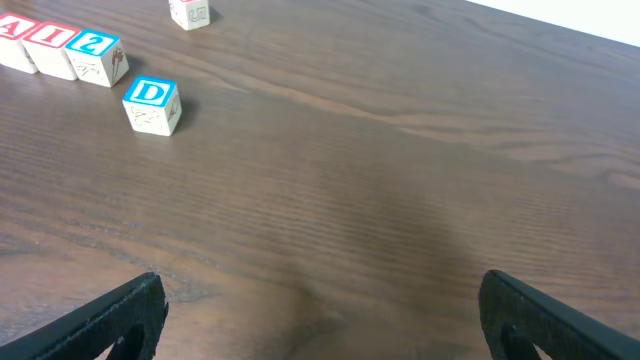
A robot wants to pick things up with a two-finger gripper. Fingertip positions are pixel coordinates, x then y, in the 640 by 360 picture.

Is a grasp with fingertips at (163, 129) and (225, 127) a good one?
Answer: No

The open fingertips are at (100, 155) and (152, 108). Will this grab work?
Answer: No

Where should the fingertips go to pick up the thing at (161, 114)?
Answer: [[121, 109], [190, 119]]

